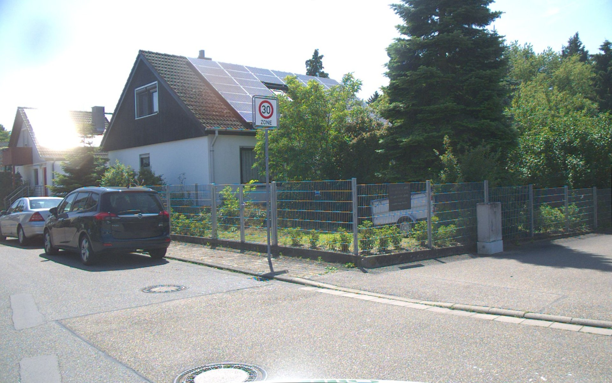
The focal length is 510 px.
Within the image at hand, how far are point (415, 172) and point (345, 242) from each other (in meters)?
6.40

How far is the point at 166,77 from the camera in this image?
21.4 m

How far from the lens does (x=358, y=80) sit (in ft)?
61.6

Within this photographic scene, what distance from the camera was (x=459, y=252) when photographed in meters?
11.8

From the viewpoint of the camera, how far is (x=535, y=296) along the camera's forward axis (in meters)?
7.03

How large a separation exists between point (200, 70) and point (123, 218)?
1328 cm

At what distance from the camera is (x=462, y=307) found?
664cm

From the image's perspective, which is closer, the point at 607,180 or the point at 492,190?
the point at 492,190

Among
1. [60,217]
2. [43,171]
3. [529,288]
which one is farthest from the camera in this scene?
[43,171]

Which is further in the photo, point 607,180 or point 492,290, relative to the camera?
point 607,180

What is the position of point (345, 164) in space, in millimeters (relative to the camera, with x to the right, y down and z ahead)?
(1217, -806, 18256)

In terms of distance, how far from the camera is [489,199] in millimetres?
14852

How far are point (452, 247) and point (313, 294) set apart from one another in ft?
16.4

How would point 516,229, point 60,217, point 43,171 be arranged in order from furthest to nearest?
point 43,171, point 516,229, point 60,217

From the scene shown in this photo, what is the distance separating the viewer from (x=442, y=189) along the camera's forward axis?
13.4 meters

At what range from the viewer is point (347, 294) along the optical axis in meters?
7.87

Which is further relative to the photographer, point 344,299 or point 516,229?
point 516,229

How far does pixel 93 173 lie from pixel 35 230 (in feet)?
32.1

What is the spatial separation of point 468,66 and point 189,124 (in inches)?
414

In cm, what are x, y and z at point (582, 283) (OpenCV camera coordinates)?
(427, 142, 810)

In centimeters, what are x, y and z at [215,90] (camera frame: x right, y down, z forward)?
(-411, -398, 2208)

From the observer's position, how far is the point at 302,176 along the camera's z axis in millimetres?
17728

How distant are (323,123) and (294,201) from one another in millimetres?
3374
